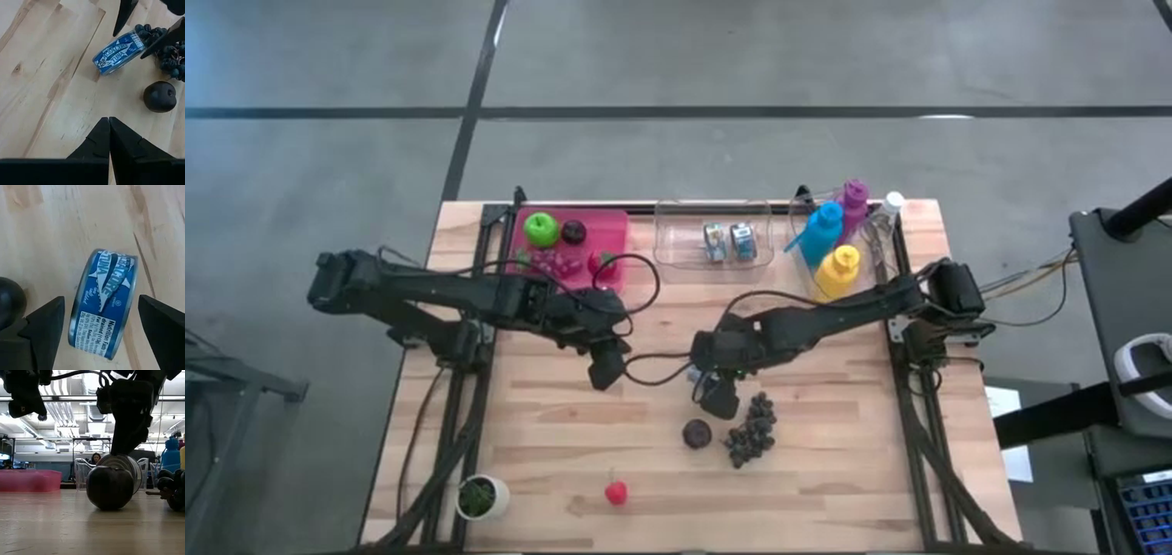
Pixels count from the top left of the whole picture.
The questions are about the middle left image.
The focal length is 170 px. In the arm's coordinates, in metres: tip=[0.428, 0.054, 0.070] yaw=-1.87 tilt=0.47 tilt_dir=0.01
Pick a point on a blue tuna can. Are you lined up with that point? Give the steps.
Blue tuna can: pixel (104, 304)
Going straight down, the gripper lands at: (105, 304)
Offset right in the picture ~ 0.000 m
Offset up in the picture ~ 0.001 m
Picture right, in the arm's axes = (cos(yaw), sin(yaw)) = (cos(-1.87), sin(-1.87)) = (-0.295, -0.956)
Picture up, in the arm's axes = (-sin(yaw), cos(yaw)) = (0.956, -0.295)
Move = offset right * picture right + offset up * picture up = 0.000 * (-0.295, -0.956) + 0.001 * (0.956, -0.295) = (0.001, 0.000) m
Target = tip + move = (0.428, 0.054) + (0.001, 0.000) = (0.429, 0.054) m
Distance to move = sqrt(0.001**2 + 0.000**2) = 0.001 m
Lined up (within 0.02 m)? 0.001 < 0.02, so yes
